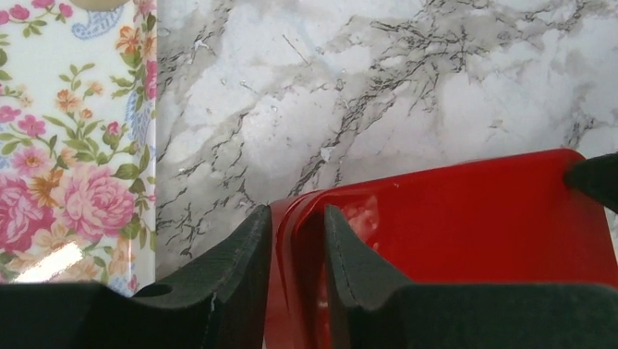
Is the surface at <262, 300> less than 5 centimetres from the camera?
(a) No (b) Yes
(a) No
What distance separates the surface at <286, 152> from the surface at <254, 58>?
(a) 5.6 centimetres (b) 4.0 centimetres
(a) 5.6 centimetres
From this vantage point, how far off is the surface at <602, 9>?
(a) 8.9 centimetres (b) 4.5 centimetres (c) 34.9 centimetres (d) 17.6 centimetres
(c) 34.9 centimetres
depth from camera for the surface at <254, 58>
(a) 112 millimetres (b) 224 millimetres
(b) 224 millimetres
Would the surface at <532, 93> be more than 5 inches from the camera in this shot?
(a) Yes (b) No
(a) Yes
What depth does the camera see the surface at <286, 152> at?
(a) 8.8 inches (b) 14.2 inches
(a) 8.8 inches
